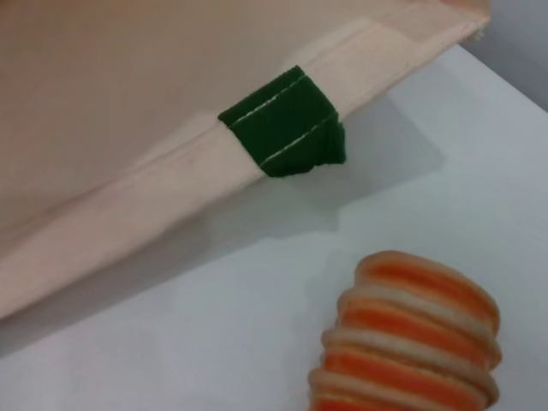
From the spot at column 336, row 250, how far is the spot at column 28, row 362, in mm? approximately 141mm
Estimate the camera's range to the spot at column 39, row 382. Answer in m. approximately 0.212m
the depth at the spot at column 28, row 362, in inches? approximately 8.5in
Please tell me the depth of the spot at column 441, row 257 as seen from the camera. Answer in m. approximately 0.250m
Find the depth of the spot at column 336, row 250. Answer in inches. approximately 9.6in
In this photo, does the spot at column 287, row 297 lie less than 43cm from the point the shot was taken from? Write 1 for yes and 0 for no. 1
